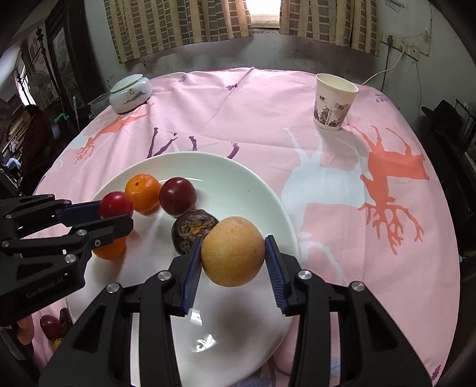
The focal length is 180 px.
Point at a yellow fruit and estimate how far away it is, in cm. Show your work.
Position in the image: (233, 246)
Opposite edges: (208, 277), (257, 229)
Span in the image = sqrt((257 - 208)^2 + (277 - 229)^2) = 69 px
True span ≈ 4.2 cm
Distance = focal length * true span / span in the image = 180 * 4.2 / 69 = 11.0 cm
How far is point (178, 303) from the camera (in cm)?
6.5
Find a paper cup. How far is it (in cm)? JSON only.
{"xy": [336, 93], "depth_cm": 20.2}
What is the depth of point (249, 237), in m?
0.105
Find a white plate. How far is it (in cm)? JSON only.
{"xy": [232, 331], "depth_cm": 11.9}
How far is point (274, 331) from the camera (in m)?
0.101
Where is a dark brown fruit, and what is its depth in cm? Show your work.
Position in the image: (195, 223)
Opposite edges: (173, 243), (207, 212)
Span in the image = sqrt((207 - 173)^2 + (243 - 212)^2) = 46 px
True span ≈ 4.2 cm
Distance = focal length * true span / span in the image = 180 * 4.2 / 46 = 16.4 cm
